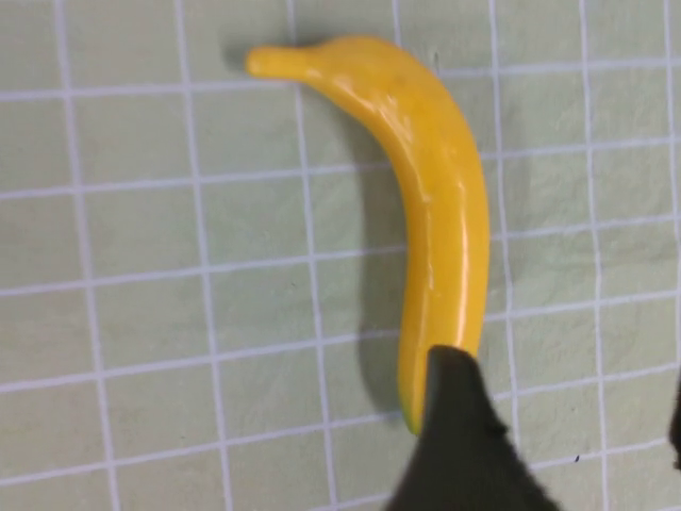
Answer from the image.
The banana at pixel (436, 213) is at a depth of 0.28m.
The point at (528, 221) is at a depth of 0.32m.
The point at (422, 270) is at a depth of 0.28m.
